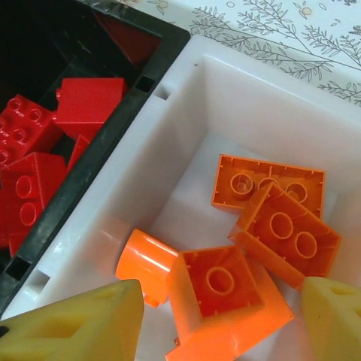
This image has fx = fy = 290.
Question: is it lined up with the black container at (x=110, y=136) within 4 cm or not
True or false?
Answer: False.

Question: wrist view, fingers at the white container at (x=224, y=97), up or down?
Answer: Up.

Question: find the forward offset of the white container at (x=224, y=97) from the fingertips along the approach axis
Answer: About 8.8 cm.

